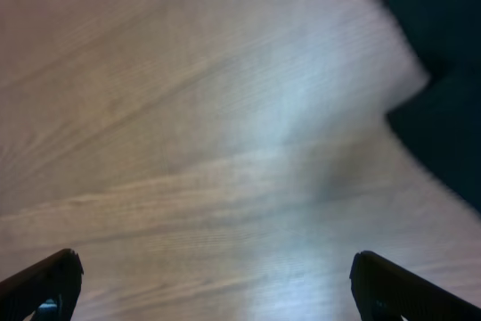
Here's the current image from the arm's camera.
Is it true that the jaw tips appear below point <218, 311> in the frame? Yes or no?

No

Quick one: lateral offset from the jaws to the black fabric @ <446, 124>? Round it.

Right: 0.21 m

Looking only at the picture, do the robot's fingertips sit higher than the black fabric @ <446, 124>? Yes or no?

No

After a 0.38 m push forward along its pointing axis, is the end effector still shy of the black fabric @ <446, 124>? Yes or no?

No

